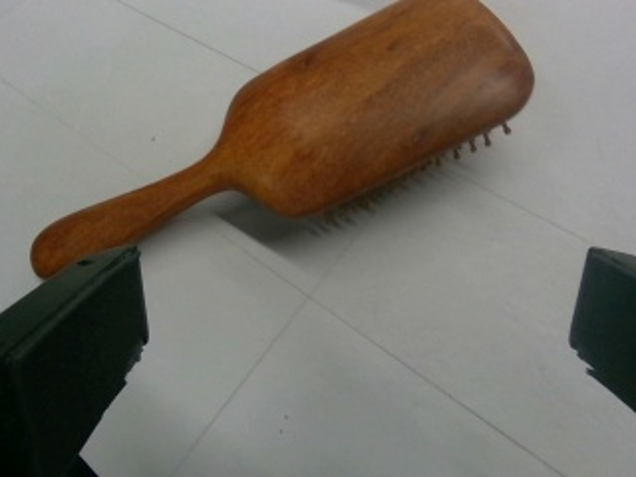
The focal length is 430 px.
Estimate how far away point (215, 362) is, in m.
0.188
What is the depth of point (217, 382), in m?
0.184
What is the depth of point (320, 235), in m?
0.208
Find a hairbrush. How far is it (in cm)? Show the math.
Pixel: (334, 140)
Endpoints: (34, 239), (518, 41)
Size in the image = sqrt((518 - 34)^2 + (239 - 41)^2) = 523 px
Physical size ≈ 23.2 cm
Depth = focal length * physical size / size in the image = 430 * 23.2 / 523 = 19.1 cm
